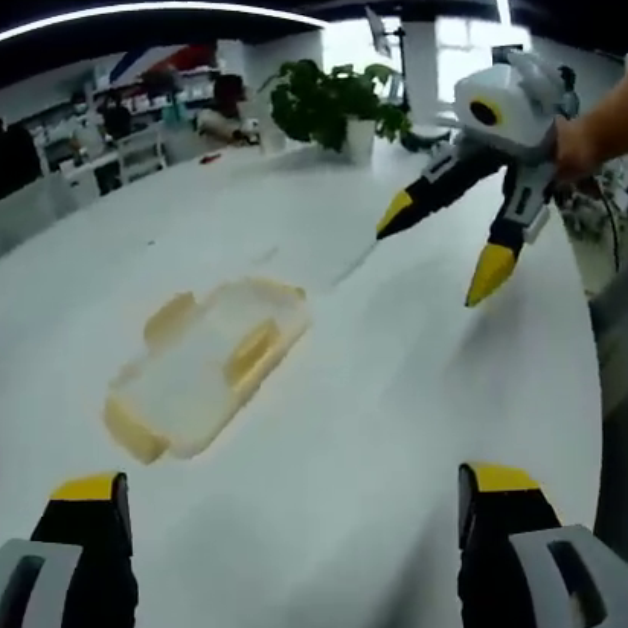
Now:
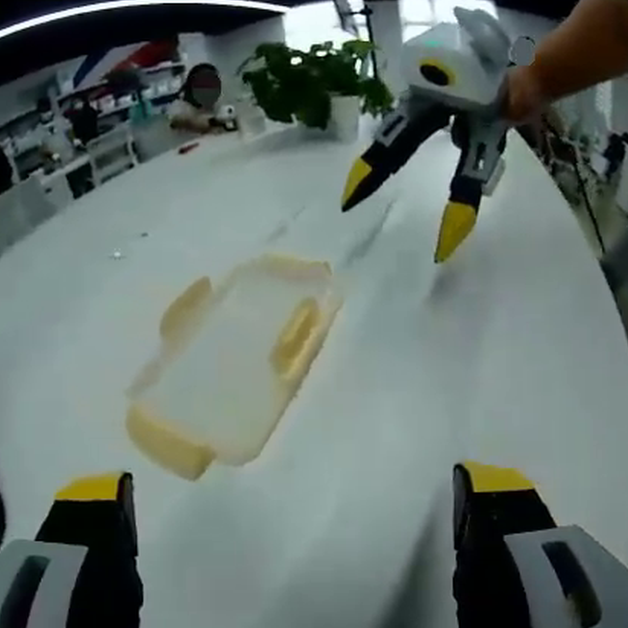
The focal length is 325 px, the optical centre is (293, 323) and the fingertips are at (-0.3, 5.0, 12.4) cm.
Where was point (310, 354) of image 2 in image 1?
[263, 370]
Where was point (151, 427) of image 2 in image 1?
[123, 416]
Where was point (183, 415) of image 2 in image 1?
[150, 409]
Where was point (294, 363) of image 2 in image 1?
[246, 377]
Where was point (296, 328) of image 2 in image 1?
[252, 345]
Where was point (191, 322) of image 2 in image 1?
[174, 330]
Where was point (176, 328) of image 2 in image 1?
[159, 334]
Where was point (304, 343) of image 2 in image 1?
[258, 360]
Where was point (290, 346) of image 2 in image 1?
[244, 361]
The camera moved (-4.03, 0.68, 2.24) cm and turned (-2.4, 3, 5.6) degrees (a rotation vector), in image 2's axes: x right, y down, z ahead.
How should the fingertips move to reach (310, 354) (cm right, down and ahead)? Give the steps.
In image 1: (263, 370)
Lens distortion: small
Without the rotation = (263, 370) rotated by (2.4, -3, -5.6) degrees = (250, 360)
Disparity in x = 250 - 310 = -60 px
Pixels from centre = 250 - 293 = -43 px
Depth = (focal length * move right - pixels from centre * move ahead) / disparity = (325 * (-4.03) - (-43) * 2.24) / (-60) = (-1309.75 - (-96.32)) / (-60) = -1213.43 / (-60) = 20.2 cm
Right of the camera = (x - centre x) * depth / focal length = (310 - 293) * 20.2 / 325 = 1.1 cm
Down from the camera = (y - centre y) * depth / focal length = (354 - 323) * 20.2 / 325 = 1.9 cm
From the fingertips = (right, down, depth) - fingertips = (1.1, 1.9, 20.2) - (-0.3, 5.0, 12.4) = (1.4, -3.1, 7.8) cm
Between the fingers? no
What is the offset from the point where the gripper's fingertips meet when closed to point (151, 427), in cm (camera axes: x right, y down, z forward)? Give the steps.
In image 1: (123, 416)
Lens distortion: too large to triangulate
Depth: about 17.8 cm
Right of the camera: about -8.7 cm
Down from the camera: about 6.4 cm
From the fingertips = (right, down, depth) - fingertips = (-8.7, 6.4, 17.8) - (-0.3, 5.0, 12.4) = (-8.4, 1.4, 5.4) cm
Between the fingers? no
